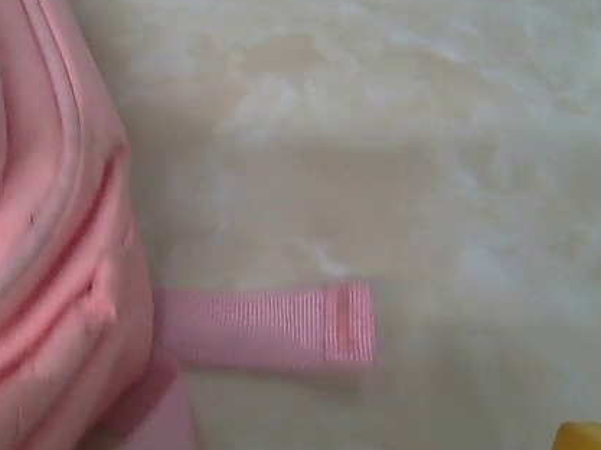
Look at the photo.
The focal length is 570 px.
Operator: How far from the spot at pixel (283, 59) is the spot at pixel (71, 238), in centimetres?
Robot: 14
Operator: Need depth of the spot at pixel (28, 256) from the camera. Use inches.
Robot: 5
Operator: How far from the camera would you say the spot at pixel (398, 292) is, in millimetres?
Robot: 182
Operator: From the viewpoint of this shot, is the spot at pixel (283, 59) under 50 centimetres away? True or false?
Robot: True.
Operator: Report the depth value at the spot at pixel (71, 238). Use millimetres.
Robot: 130
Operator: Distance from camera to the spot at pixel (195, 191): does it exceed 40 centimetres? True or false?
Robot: False.
